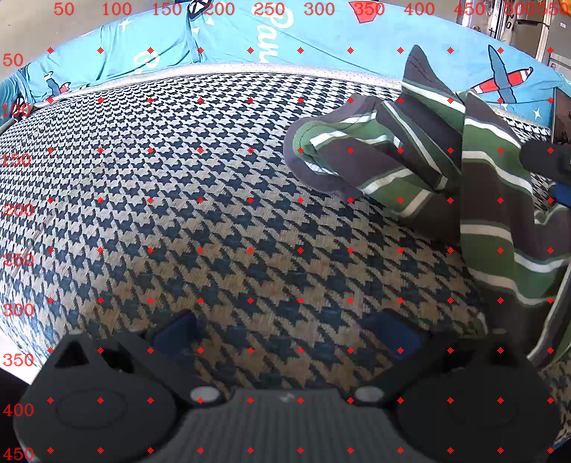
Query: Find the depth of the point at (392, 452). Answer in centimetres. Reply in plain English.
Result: 3.8 centimetres or so.
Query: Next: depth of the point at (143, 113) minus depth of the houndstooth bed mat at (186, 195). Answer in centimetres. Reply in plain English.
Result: About 13.2 centimetres further away.
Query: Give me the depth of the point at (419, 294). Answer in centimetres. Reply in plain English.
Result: It's roughly 15.7 centimetres from the lens.
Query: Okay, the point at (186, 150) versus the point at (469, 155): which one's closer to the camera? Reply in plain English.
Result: It looks like the point at (469, 155) is nearer.
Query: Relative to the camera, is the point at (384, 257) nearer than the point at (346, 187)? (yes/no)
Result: yes
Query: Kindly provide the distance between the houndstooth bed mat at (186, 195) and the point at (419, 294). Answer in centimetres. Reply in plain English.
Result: My estimate is 19.4 centimetres.
